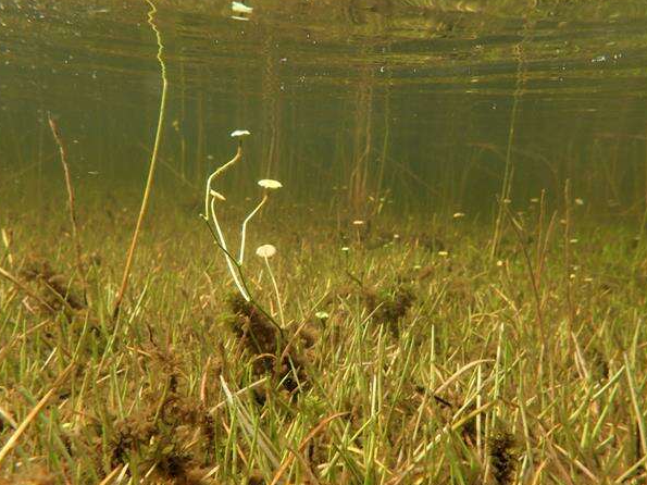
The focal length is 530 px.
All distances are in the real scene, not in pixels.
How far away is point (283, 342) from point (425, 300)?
1799 millimetres

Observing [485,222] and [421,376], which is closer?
[421,376]

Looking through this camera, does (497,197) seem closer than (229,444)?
No

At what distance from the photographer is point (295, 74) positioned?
62.0 ft

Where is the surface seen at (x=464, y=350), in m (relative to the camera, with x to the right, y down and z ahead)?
(0.91, 0.70, 3.39)

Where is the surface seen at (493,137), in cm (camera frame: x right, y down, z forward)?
(1254, -775, 3917)

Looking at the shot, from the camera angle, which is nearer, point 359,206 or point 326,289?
point 326,289

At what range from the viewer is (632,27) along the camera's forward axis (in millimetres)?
11753

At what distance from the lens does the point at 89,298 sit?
4.15 metres

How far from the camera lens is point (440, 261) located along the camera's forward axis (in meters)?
7.60

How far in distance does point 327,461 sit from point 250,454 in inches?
15.7

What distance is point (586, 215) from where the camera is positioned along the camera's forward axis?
991 centimetres

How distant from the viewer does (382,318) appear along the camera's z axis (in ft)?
12.6

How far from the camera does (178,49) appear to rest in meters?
16.0

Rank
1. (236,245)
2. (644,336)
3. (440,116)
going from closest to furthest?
(644,336) < (236,245) < (440,116)

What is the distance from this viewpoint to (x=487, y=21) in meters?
11.5

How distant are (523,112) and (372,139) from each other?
1605 centimetres

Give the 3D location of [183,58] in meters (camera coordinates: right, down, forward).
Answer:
(-4.63, -6.08, 17.33)

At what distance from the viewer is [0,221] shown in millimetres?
9496

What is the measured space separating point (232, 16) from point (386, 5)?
370 centimetres

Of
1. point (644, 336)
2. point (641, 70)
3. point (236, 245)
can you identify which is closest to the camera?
point (644, 336)

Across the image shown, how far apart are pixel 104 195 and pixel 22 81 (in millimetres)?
14082

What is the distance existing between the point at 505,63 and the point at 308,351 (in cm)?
1468
